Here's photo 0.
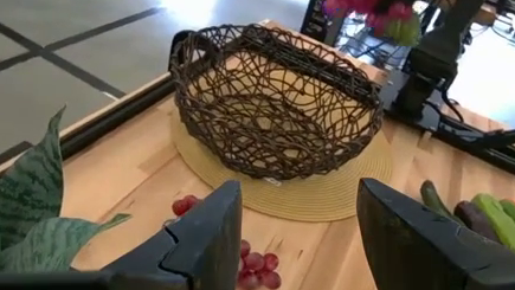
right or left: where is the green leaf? left
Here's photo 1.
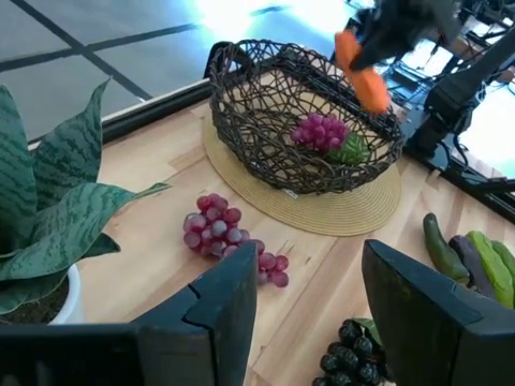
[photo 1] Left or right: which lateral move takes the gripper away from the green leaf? right
